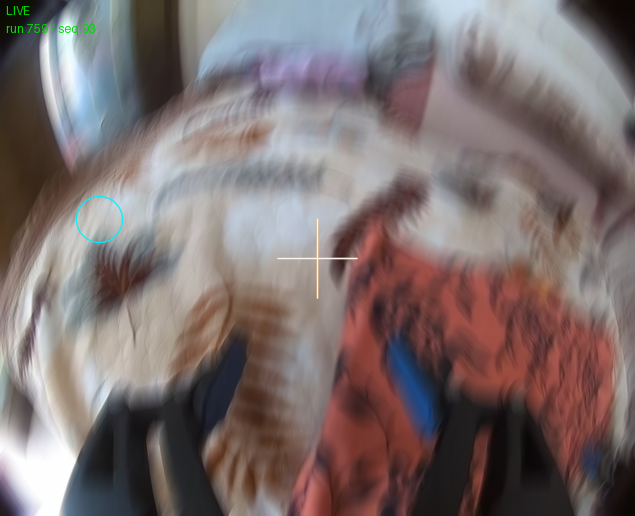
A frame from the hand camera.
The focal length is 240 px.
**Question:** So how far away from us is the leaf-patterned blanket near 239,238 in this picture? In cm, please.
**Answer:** It's roughly 22.4 cm from the lens.

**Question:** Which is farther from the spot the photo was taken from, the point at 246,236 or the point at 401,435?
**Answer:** I'd go with the point at 246,236.

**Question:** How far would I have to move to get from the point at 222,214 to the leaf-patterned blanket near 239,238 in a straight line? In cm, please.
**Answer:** Looks like 3.9 cm.

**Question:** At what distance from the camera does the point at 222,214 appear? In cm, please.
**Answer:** The camera is 23.8 cm from the point at 222,214.

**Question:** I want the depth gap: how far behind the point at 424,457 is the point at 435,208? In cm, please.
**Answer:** About 17.8 cm further away.

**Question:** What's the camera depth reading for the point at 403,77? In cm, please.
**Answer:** Roughly 40.5 cm from the viewpoint.

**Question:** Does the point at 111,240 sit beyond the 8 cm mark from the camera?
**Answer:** yes

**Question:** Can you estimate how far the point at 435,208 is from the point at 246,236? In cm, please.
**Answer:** Straight line: 24.1 cm.

